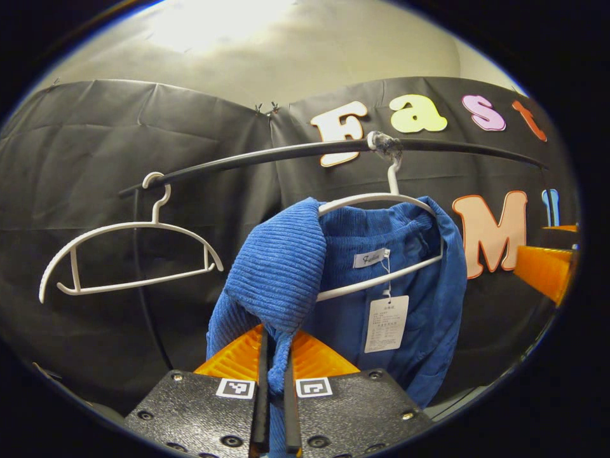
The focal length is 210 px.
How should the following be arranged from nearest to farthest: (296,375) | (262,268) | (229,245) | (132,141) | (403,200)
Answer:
1. (296,375)
2. (262,268)
3. (403,200)
4. (132,141)
5. (229,245)

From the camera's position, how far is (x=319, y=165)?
837 mm

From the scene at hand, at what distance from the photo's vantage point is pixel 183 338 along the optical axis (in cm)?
48.6

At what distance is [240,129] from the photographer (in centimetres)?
83.0

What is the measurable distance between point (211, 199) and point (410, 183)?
0.704 meters

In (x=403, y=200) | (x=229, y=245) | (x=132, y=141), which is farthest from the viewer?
(x=229, y=245)

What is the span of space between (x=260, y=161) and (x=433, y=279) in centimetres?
29.2

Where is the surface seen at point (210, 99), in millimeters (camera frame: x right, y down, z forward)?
(-406, -691, 686)

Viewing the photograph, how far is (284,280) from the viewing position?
0.100 meters

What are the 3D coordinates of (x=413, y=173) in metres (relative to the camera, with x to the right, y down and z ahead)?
(0.379, -0.212, 0.603)

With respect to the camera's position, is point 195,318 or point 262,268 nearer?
point 262,268

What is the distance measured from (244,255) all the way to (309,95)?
4.089ft

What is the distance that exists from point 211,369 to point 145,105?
864mm

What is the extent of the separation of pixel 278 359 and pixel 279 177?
95.6 cm

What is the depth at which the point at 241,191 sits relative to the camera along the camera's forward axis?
795mm

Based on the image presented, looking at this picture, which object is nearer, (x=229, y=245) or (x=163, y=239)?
(x=163, y=239)

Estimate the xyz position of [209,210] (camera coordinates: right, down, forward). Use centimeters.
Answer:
(-33.9, -7.5, 66.5)

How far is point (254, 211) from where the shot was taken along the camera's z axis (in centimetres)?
82.6

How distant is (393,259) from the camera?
21.0 cm

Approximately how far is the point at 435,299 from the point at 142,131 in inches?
34.64

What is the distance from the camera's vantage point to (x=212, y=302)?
0.608m

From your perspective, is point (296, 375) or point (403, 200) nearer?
point (296, 375)

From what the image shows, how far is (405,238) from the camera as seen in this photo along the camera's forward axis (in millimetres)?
223
